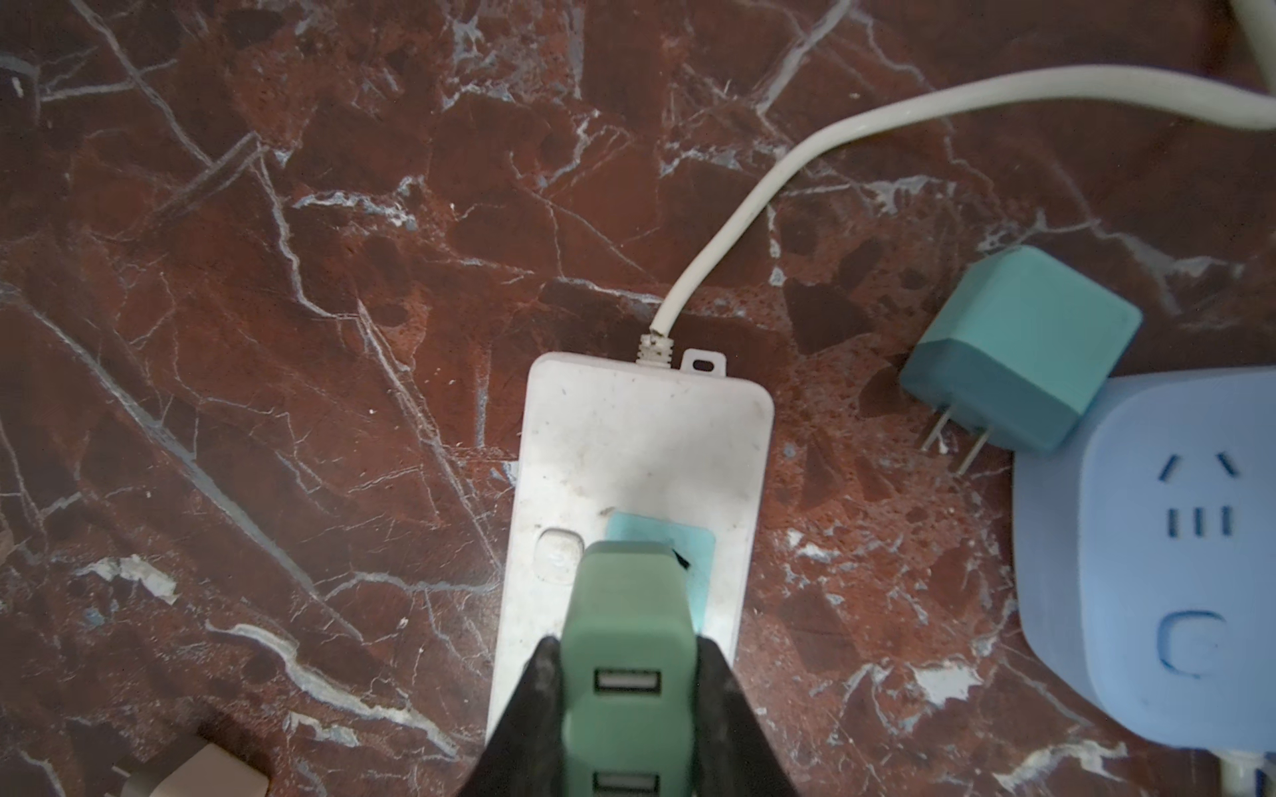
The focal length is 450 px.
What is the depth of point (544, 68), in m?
0.170
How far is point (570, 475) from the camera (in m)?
0.145
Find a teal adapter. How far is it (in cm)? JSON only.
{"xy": [1030, 333], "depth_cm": 12.9}
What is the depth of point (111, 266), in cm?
20.1
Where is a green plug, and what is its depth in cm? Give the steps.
Position in the image: (627, 629)
Opposite edges: (562, 669), (696, 669)
Span in pixels = 696 - 562 = 134 px
True span ≈ 2.4 cm
Distance = focal length * true span / span in pixels = 450 * 2.4 / 134 = 8.1 cm
